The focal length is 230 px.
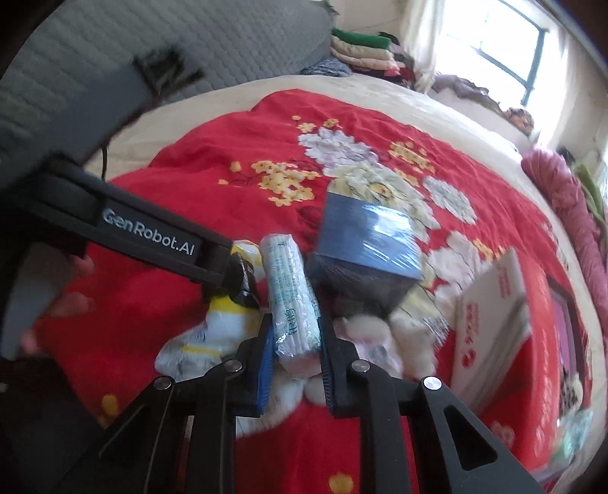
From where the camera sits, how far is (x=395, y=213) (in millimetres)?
180

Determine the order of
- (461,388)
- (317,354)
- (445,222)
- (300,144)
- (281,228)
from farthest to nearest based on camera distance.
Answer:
(300,144), (445,222), (281,228), (461,388), (317,354)

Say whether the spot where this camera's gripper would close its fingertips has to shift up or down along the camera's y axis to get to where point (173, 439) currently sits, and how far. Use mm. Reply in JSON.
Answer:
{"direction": "down", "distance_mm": 16}

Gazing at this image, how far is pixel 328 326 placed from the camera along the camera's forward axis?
106 millimetres

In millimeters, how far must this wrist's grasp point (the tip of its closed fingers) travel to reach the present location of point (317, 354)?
30

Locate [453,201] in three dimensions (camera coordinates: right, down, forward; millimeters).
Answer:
(252, -96, 315)

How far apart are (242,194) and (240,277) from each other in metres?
0.14

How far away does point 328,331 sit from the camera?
0.10 meters

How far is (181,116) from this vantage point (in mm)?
396

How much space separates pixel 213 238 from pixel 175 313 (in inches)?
4.52

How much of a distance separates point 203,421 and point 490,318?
0.637 feet

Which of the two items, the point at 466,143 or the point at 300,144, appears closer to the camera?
the point at 300,144

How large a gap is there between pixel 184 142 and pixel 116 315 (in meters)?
0.27

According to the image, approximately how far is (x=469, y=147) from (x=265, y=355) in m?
0.87

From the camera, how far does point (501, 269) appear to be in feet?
0.46

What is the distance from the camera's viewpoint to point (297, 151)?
0.34 m

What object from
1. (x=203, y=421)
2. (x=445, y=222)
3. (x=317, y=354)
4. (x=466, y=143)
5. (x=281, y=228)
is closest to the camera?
(x=203, y=421)

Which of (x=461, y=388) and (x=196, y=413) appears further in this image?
(x=461, y=388)

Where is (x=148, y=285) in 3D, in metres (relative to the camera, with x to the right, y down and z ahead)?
(-0.128, 0.021, 0.169)

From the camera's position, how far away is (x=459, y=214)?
29.5cm

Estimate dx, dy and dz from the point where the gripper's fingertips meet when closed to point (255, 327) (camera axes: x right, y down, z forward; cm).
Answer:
(-2.7, 0.4, 0.5)

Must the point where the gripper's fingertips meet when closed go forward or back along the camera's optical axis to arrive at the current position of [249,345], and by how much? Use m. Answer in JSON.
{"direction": "back", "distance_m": 0.038}

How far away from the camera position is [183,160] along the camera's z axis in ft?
0.94

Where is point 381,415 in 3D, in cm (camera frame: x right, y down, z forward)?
(2.3, 4.3, 5.2)

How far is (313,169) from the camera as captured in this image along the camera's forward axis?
0.31 m

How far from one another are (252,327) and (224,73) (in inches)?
32.60

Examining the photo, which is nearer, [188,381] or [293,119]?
[188,381]
